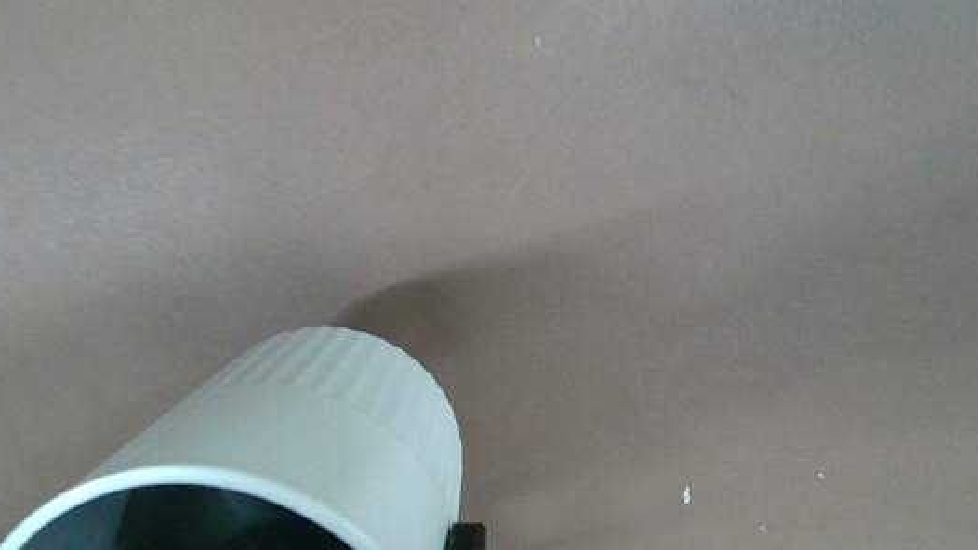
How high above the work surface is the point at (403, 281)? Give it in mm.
around 0 mm
